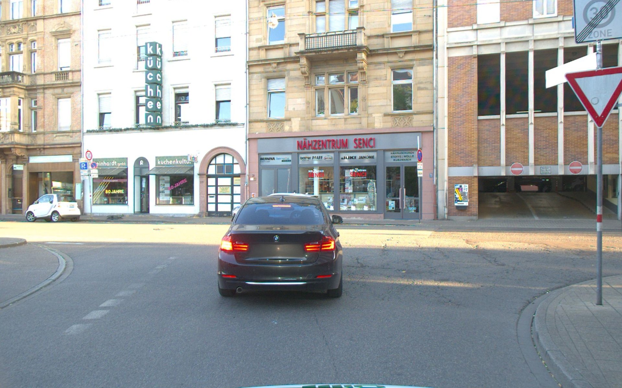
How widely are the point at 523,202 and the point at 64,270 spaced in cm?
2677

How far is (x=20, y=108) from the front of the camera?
35090mm

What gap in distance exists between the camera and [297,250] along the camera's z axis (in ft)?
22.1

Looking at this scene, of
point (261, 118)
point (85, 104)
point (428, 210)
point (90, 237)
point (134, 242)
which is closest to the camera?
point (134, 242)

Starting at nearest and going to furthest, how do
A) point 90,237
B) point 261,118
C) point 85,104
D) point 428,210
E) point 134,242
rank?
1. point 134,242
2. point 90,237
3. point 428,210
4. point 261,118
5. point 85,104

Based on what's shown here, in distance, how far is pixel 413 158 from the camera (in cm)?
2745

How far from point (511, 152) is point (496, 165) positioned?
0.94 m

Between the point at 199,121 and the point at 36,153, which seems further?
the point at 36,153

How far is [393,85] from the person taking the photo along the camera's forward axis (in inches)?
1102

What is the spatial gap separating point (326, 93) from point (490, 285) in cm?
2164

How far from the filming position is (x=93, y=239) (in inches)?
668

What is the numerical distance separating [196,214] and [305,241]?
1006 inches

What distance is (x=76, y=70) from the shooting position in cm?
3416

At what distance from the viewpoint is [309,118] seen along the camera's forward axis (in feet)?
95.7

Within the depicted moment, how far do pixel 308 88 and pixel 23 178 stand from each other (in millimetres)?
20964

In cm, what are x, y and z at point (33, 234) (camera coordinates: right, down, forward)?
(-1031, 154, 1910)

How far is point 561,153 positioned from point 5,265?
23.3 meters

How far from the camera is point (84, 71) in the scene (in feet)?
111

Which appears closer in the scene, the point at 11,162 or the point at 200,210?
the point at 200,210

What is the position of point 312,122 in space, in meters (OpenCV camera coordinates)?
(-0.22, -3.65, 29.15)

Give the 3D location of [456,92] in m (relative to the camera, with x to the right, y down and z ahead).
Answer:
(7.18, -4.80, 26.73)

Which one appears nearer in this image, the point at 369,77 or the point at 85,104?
the point at 369,77

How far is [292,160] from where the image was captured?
29.6 metres
